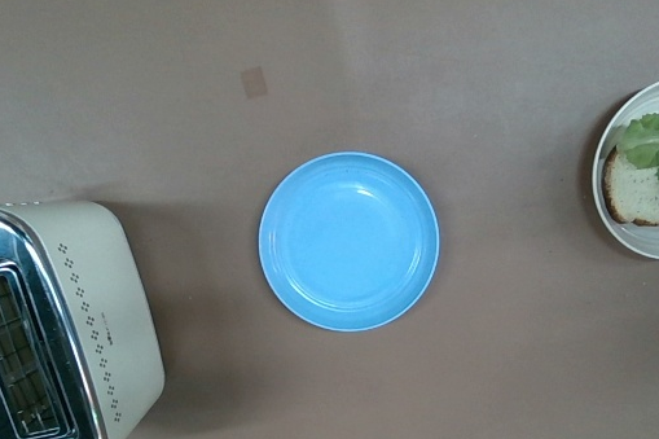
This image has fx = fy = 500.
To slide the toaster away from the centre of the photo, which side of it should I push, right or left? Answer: right
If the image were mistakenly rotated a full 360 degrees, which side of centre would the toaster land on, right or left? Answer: left
